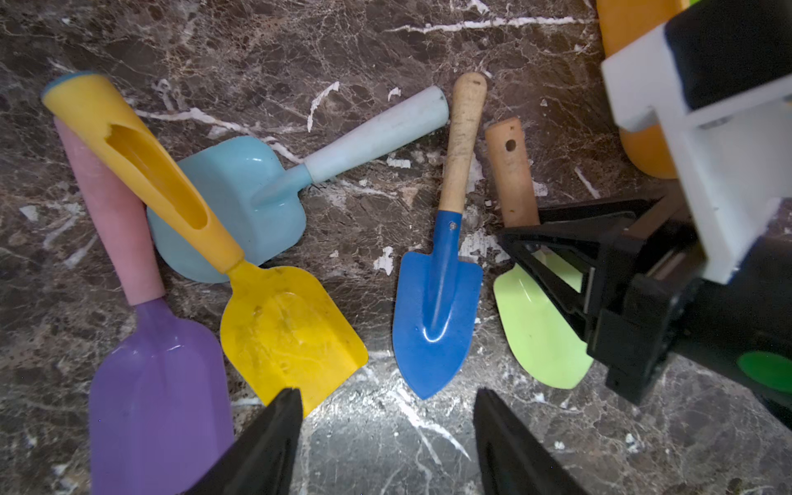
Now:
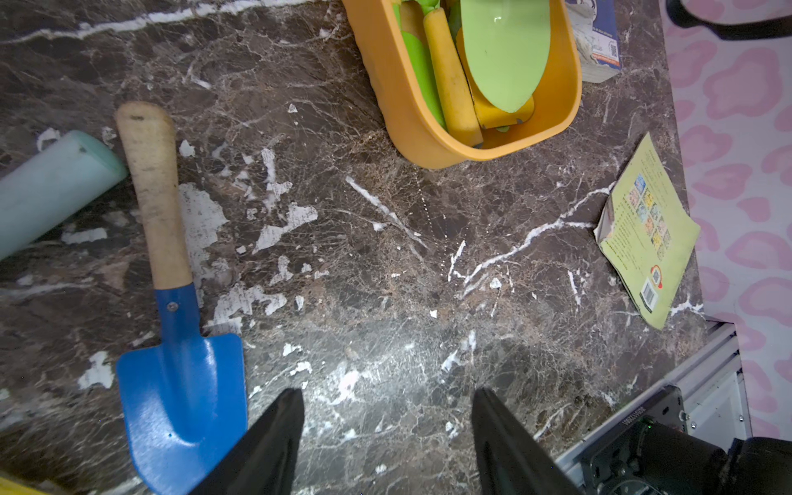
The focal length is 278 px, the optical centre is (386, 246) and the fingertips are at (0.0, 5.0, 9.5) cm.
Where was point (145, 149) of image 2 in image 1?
[473, 105]
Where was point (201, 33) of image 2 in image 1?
[493, 38]
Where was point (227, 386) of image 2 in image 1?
[464, 306]
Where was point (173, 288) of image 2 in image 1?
[456, 212]
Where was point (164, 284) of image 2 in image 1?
[452, 207]
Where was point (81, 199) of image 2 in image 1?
[422, 132]
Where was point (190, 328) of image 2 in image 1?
[455, 248]
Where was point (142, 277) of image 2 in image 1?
[423, 202]
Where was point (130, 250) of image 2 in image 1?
[421, 181]
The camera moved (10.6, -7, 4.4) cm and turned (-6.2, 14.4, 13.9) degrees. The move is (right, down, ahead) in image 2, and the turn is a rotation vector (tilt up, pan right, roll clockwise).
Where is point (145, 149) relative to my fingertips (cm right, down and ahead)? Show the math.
Match in image 1: (473, 105)
Lens distortion: small
With the camera's turn undone = (473, 105) rotated by (6.2, -14.4, -13.9) degrees = (364, 61)
Disparity in x = 364 − 145 = 219 px
Pixels from centre = 364 − 386 = -22 px
Depth = (focal length × move right − pixels from centre × move ahead) ÷ disparity = (278 × 10.6 − (-22) × 4.4) ÷ 219 = (2946.8 − (-96.8)) ÷ 219 = 3043.6 ÷ 219 = 13.9 cm
Right of the camera ≈ -12.1 cm
Down from the camera ≈ -4.5 cm
From the fingertips = (right, down, depth) − fingertips = (-12.1, -4.5, 13.9) − (0.0, 5.0, 9.5) = (-12.1, -9.5, 4.4) cm
Would closing now pinch that exact spot? no
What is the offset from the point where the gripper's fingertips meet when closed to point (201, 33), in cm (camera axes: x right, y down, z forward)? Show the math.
Match in image 1: (493, 38)
Lens distortion: small
With the camera's turn undone = (493, 38) rotated by (6.2, -14.4, -13.9) degrees = (367, -15)
Disparity in x = 367 − 201 = 166 px
Pixels from centre = 367 − 386 = -19 px
Depth = (focal length × move right − pixels from centre × move ahead) ÷ disparity = (278 × 10.6 − (-19) × 4.4) ÷ 166 = (2946.8 − (-83.6)) ÷ 166 = 3030.4 ÷ 166 = 18.3 cm
Right of the camera ≈ -12.2 cm
Down from the camera ≈ -13.2 cm
From the fingertips = (right, down, depth) − fingertips = (-12.2, -13.2, 18.3) − (0.0, 5.0, 9.5) = (-12.2, -18.2, 8.8) cm
Would closing now pinch that exact spot? no
